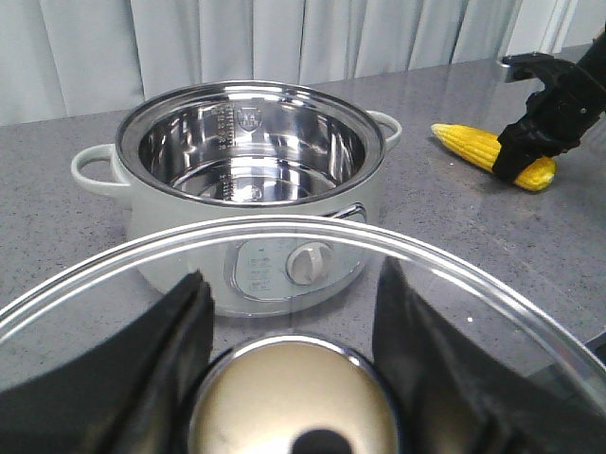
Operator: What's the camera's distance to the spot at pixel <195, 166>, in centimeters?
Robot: The estimated depth of the spot at pixel <195, 166> from the camera is 50.7 centimeters.
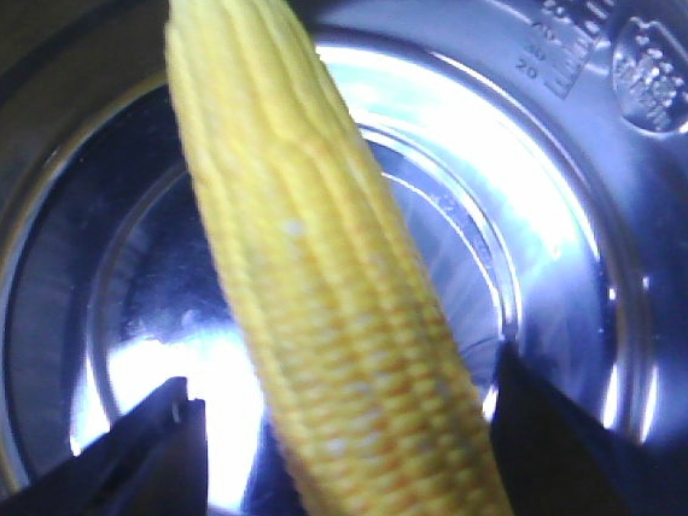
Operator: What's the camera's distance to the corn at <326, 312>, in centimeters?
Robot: The estimated depth of the corn at <326, 312> from the camera is 10.4 centimeters.
